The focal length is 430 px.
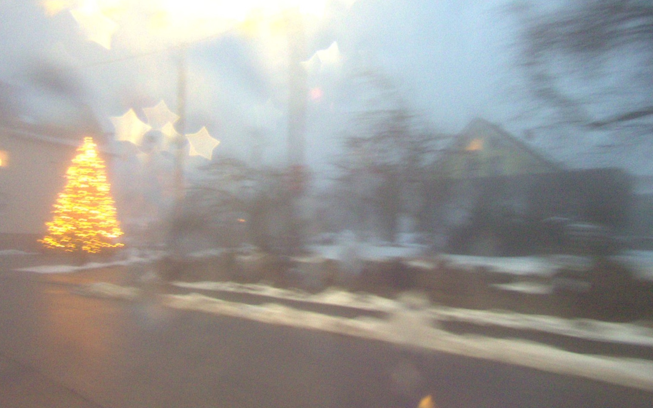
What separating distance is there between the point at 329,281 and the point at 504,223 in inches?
250

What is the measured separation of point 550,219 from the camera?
42.8 ft

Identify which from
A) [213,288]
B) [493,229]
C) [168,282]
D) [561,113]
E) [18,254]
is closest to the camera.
[561,113]

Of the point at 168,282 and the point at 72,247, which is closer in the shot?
the point at 168,282

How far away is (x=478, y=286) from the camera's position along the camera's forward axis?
22.2ft

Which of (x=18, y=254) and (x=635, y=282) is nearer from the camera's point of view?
(x=635, y=282)

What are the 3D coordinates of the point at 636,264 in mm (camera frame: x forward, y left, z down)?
(5584, -4146, 786)

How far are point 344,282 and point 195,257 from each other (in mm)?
5435

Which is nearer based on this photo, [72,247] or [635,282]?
[635,282]

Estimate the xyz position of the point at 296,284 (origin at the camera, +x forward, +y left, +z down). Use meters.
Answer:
(9.32, 0.65, 1.71)

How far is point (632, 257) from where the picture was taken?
5.60 meters

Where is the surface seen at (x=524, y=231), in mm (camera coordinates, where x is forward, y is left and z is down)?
(12405, -5817, 789)

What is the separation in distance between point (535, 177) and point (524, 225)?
4.99m

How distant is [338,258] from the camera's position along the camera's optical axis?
9124 mm

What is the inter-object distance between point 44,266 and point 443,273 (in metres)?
17.1

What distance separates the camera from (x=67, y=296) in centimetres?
1014

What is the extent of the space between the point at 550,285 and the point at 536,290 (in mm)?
288

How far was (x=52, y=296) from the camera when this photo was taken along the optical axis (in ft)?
31.5

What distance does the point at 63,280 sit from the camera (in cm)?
1310

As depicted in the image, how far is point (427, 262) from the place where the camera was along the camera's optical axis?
7.94 metres

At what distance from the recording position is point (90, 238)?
60.7 feet

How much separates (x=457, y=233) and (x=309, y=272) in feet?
20.6

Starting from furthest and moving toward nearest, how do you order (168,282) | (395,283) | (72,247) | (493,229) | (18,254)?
(18,254) > (72,247) > (493,229) > (168,282) > (395,283)
